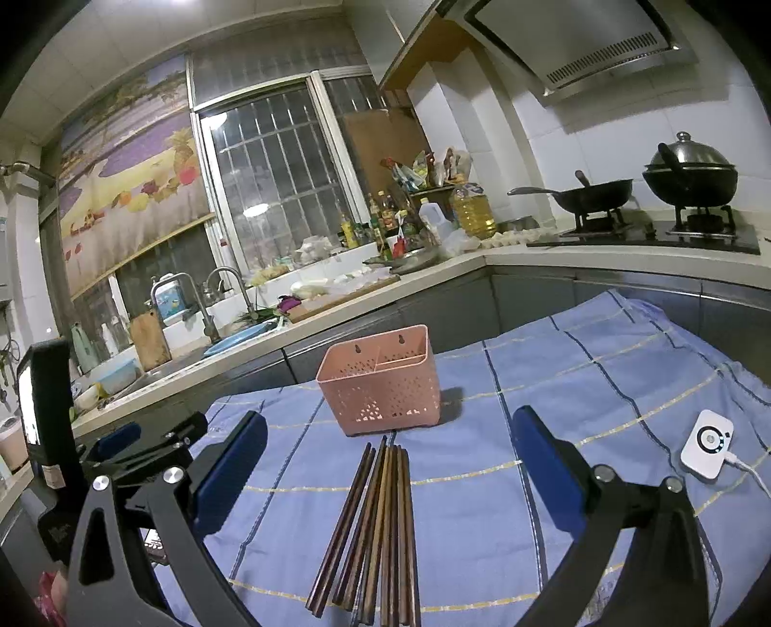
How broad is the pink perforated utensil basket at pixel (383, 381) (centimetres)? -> 16.4 cm
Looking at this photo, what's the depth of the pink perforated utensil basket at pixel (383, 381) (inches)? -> 15.4 in
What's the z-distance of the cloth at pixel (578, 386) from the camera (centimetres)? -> 35.5 cm
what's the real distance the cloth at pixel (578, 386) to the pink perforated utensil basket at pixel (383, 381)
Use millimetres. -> 278 mm
